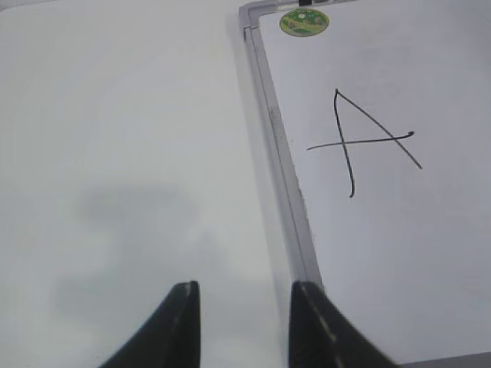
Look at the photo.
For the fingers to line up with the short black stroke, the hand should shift 5.9 inches right.
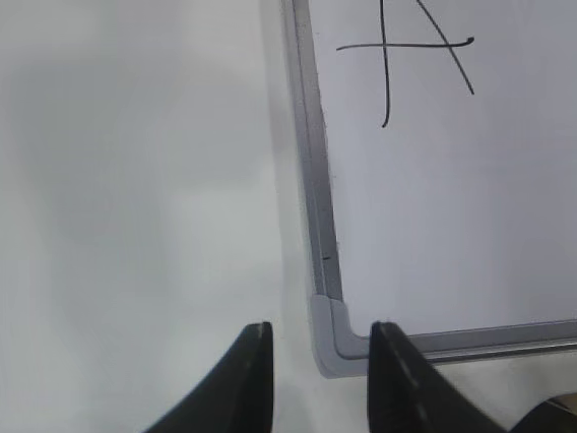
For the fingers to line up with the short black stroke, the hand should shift 4.1 inches right.
